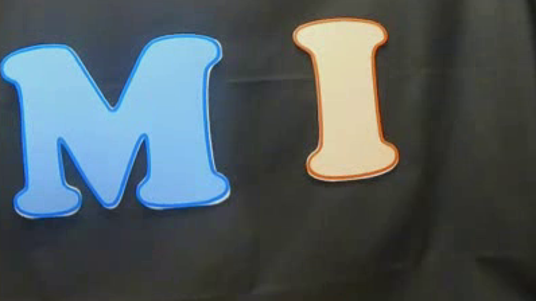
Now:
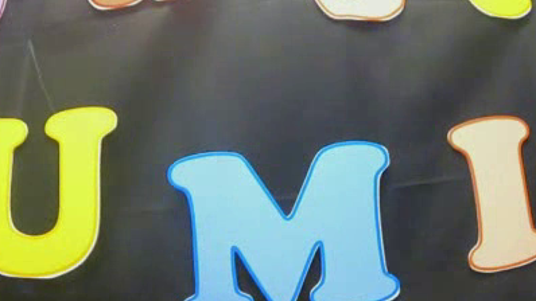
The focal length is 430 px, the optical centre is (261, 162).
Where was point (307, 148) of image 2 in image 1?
[137, 40]
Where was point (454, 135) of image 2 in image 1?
[300, 33]
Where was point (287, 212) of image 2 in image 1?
[112, 104]
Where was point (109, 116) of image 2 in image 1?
out of view
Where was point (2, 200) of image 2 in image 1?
out of view
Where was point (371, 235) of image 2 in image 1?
[198, 130]
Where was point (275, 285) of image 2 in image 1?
[101, 179]
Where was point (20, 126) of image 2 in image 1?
out of view
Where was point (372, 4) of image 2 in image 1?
out of view
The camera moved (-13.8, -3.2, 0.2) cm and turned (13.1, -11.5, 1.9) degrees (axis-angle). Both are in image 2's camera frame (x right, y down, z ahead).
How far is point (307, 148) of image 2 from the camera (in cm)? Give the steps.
Match in image 1: (137, 40)
Lens distortion: too large to triangulate
Depth ≈ 67.6 cm
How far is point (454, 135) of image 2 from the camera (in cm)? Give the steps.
Match in image 1: (300, 33)
Lens distortion: too large to triangulate
Depth ≈ 68.1 cm
